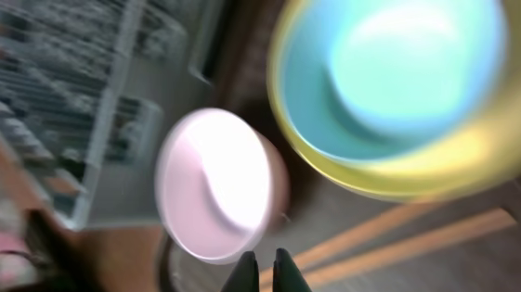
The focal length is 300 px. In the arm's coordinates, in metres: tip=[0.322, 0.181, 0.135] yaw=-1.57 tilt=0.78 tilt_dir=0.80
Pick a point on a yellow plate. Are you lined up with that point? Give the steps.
Yellow plate: at (506, 139)
Where the gripper would land, going straight down: (374, 230)
Error right in the picture ≈ 0.074 m
Error up in the picture ≈ 0.056 m
Picture right, in the arm's axes = (cos(yaw), sin(yaw)) = (cos(-1.57), sin(-1.57)) = (0.001, -1.000)
Picture up, in the arm's axes = (-sin(yaw), cos(yaw)) = (1.000, 0.001)
Move = error right · picture right + error up · picture up = 0.074 · (0.001, -1.000) + 0.056 · (1.000, 0.001) = (0.056, -0.074) m
New position = tip + move = (0.322, 0.181) + (0.056, -0.074) = (0.378, 0.107) m
Length of the move = √(0.056² + (-0.074)²) = 0.093 m
Lined up (within 0.02 m)? 0.093 ≥ 0.02, so no
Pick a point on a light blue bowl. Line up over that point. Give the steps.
Light blue bowl: at (390, 69)
Where the gripper would land, going straight down: (374, 230)
Error right in the picture ≈ 0.014 m
Error up in the picture ≈ 0.111 m
Picture right, in the arm's axes = (cos(yaw), sin(yaw)) = (cos(-1.57), sin(-1.57)) = (0.001, -1.000)
Picture up, in the arm's axes = (-sin(yaw), cos(yaw)) = (1.000, 0.001)
Move = error right · picture right + error up · picture up = 0.014 · (0.001, -1.000) + 0.111 · (1.000, 0.001) = (0.111, -0.014) m
New position = tip + move = (0.322, 0.181) + (0.111, -0.014) = (0.433, 0.167) m
Length of the move = √(0.111² + (-0.014)²) = 0.112 m
Lined up already (within 0.02 m)? 0.112 ≥ 0.02, so no
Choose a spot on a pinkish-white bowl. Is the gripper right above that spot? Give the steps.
Pinkish-white bowl: at (221, 182)
Where the gripper would land, going straight down: (374, 230)
Error right in the picture ≈ -0.137 m
Error up in the picture ≈ 0.035 m
Picture right, in the arm's axes = (cos(yaw), sin(yaw)) = (cos(-1.57), sin(-1.57)) = (0.001, -1.000)
Picture up, in the arm's axes = (-sin(yaw), cos(yaw)) = (1.000, 0.001)
Move = error right · picture right + error up · picture up = -0.137 · (0.001, -1.000) + 0.035 · (1.000, 0.001) = (0.035, 0.137) m
New position = tip + move = (0.322, 0.181) + (0.035, 0.137) = (0.357, 0.318) m
Length of the move = √(0.035² + 0.137²) = 0.141 m
Lined up (within 0.02 m)? 0.141 ≥ 0.02, so no
